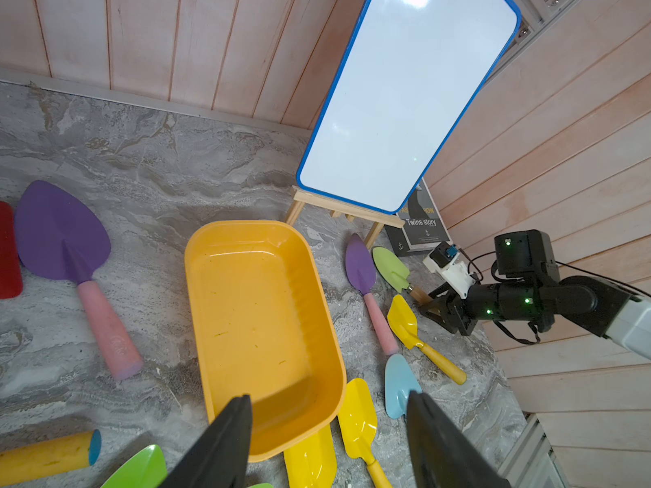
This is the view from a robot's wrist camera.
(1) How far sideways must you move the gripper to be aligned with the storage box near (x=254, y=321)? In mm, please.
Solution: Close to 100 millimetres left.
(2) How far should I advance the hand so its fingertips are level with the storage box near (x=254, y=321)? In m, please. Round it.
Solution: 0.22 metres or so.
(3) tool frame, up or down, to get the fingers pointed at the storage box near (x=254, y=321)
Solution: You'd move down.
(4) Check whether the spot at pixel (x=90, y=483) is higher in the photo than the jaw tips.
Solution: No.
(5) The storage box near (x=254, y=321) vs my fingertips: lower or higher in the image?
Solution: The storage box near (x=254, y=321) is higher in the image.
